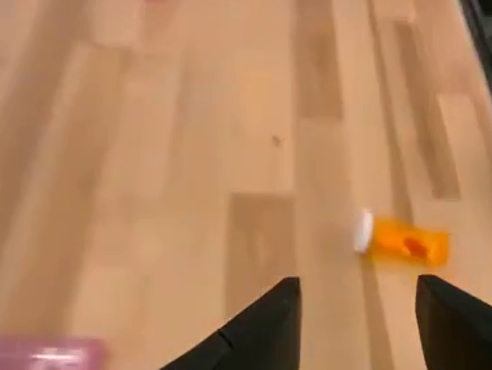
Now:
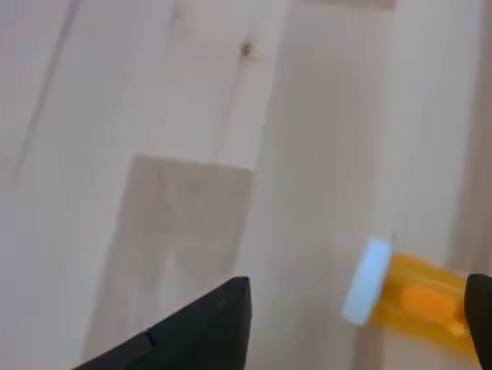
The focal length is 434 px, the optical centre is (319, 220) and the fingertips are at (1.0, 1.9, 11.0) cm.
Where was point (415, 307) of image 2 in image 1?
[386, 241]
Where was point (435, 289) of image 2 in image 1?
[393, 231]
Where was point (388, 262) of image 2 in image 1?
[372, 221]
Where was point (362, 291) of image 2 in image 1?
[362, 236]
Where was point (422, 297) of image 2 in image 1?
[388, 236]
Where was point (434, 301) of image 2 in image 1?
[393, 238]
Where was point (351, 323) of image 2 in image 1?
[358, 252]
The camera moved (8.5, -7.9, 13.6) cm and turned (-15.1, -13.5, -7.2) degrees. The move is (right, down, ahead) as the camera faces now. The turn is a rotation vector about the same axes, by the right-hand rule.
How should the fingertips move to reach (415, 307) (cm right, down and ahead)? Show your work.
Match in image 1: (386, 241)
Lens distortion: small
Without the rotation = (386, 241) rotated by (15.1, 13.5, 7.2) degrees = (504, 138)
Disparity in y = 138 − 307 = -169 px
Pixels from centre = 138 − 220 = -82 px
Depth = (focal length × move down − pixels from centre × move ahead) / disparity = (434 × (-7.9) − (-82) × 13.6) / (-169) = (-3428.6 − (-1115.2)) / (-169) = -2313.4 / (-169) = 13.7 cm
Right of the camera = (x − centre x) × depth / focal length = (415 − 319) × 13.7 / 434 = 3.0 cm
Down from the camera = (y − centre y) × depth / focal length = (307 − 220) × 13.7 / 434 = 2.7 cm
From the fingertips = (right, down, depth) − fingertips = (3.0, 2.7, 13.7) − (1.0, 1.9, 11.0) = (2.0, 0.8, 2.7) cm
Would the fingertips close on that exact spot? no
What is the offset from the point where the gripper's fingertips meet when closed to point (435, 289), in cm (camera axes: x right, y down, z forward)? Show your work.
Match in image 1: (393, 231)
Lens distortion: small
Without the rotation = (393, 231) rotated by (15.1, 13.5, 7.2) degrees = (514, 128)
Disparity in y = 128 − 289 = -161 px
Pixels from centre = 128 − 220 = -92 px
Depth = (focal length × move down − pixels from centre × move ahead) / disparity = (434 × (-7.9) − (-92) × 13.6) / (-161) = (-3428.6 − (-1251.2)) / (-161) = -2177.4 / (-161) = 13.5 cm
Right of the camera = (x − centre x) × depth / focal length = (435 − 319) × 13.5 / 434 = 3.6 cm
Down from the camera = (y − centre y) × depth / focal length = (289 − 220) × 13.5 / 434 = 2.1 cm
From the fingertips = (right, down, depth) − fingertips = (3.6, 2.1, 13.5) − (1.0, 1.9, 11.0) = (2.6, 0.2, 2.5) cm
Would the fingertips close on that exact spot? no
